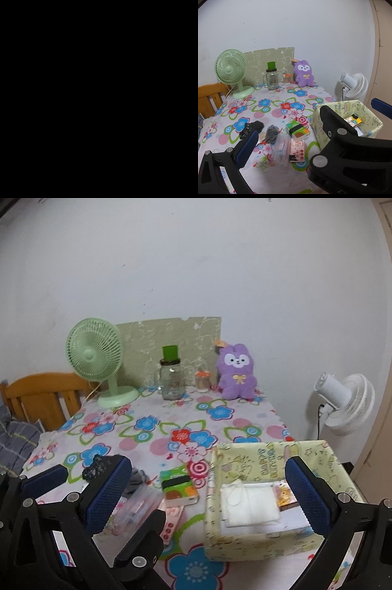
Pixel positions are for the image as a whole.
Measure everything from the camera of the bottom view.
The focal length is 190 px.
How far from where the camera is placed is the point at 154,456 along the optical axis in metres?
0.387

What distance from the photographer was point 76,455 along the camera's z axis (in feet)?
1.244

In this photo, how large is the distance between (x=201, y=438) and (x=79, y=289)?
2.653ft

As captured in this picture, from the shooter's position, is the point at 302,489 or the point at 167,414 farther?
the point at 167,414

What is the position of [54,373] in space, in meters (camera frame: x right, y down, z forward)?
(-0.721, -0.117, 0.738)

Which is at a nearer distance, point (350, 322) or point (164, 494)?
point (164, 494)

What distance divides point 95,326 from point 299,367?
804 millimetres

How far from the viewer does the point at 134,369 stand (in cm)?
75.8

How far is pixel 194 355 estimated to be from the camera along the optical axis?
731 millimetres

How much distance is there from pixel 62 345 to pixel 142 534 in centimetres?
93.7

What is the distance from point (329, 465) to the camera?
0.693ft

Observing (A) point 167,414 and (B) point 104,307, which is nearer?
(A) point 167,414

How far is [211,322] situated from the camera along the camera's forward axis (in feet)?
2.222

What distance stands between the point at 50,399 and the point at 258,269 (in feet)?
3.840

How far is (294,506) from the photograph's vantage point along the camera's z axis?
0.726 feet

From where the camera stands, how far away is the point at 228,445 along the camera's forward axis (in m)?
0.262

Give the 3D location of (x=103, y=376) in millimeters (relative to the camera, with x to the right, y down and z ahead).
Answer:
(-307, -60, 560)
